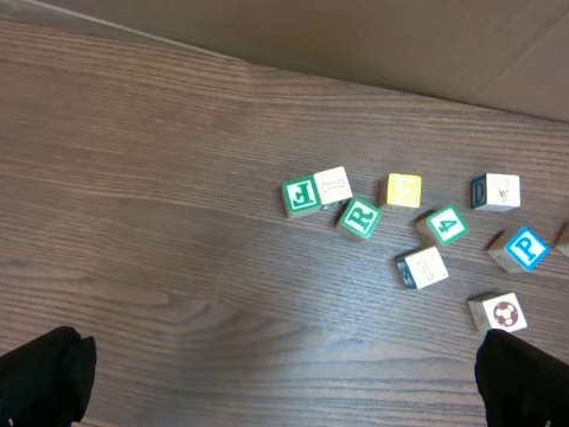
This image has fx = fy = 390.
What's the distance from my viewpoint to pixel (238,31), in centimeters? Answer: 39.1 centimeters
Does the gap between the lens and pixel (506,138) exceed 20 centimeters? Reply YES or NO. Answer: YES
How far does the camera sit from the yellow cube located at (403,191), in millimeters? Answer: 359 millimeters
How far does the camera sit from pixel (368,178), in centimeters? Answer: 39.4 centimeters
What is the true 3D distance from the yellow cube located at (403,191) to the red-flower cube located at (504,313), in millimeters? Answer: 137 millimeters
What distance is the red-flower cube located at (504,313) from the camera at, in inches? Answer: 13.4 inches
